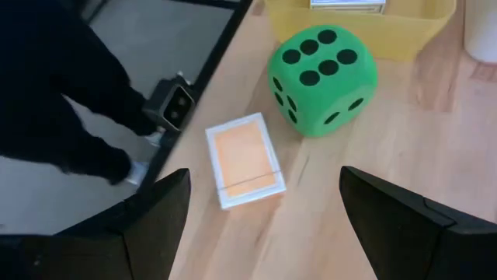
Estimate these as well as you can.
How far is the green die beyond where the jaws currently end, along the gripper axis, in inches?
Around 5.0 in.
The green die — how much sideways and how much up or down to line up, in inches?
Right 2.1 in and up 1.3 in.
